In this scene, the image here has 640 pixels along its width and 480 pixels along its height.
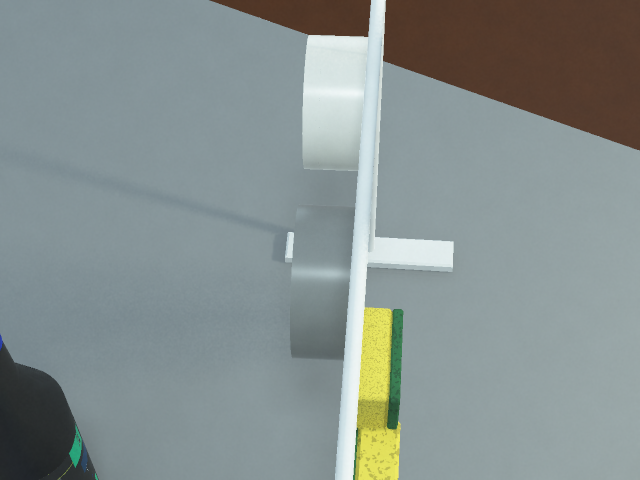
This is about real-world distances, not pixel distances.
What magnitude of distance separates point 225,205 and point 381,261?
0.560 feet

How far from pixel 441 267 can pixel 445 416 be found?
152 mm

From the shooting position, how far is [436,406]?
105.1 centimetres

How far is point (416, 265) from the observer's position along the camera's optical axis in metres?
1.126

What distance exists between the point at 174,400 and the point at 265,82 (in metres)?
0.387

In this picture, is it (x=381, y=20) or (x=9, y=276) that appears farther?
(x=9, y=276)

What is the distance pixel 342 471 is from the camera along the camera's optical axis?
603 mm

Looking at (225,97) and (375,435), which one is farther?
(225,97)

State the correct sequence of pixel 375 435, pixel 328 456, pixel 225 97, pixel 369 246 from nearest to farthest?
pixel 375 435
pixel 328 456
pixel 369 246
pixel 225 97

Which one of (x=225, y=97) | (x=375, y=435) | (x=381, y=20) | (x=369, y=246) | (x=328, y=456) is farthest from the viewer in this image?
(x=225, y=97)

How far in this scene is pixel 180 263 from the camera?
3.746 ft

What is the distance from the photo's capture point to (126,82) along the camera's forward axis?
1.277 m

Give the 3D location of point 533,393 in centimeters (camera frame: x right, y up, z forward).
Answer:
(19.0, -13.7, 105.8)

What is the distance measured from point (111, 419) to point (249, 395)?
123 millimetres

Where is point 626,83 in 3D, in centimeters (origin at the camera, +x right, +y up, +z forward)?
(60.7, 31.0, 234.7)

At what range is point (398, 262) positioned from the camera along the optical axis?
1.126m

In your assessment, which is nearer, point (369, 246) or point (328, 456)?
point (328, 456)

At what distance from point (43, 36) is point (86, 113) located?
12.9cm

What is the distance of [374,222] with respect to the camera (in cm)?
109.5

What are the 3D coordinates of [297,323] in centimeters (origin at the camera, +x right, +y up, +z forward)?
(-1.5, -5.7, 80.4)

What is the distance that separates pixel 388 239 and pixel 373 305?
70mm

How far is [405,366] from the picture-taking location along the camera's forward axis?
42.31 inches

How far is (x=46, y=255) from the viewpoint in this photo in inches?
45.23
